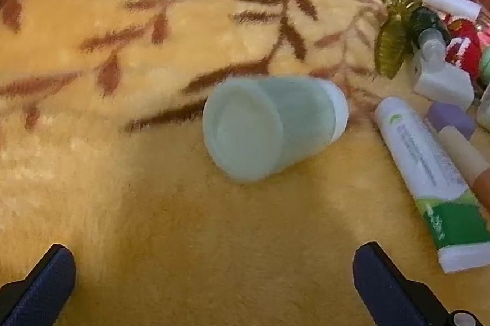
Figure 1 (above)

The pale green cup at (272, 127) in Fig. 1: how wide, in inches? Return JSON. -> {"value_in": 1.6}
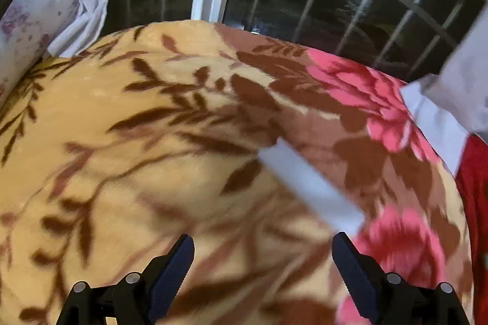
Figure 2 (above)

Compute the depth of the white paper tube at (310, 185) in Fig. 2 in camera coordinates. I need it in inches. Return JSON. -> {"value_in": 7.1}
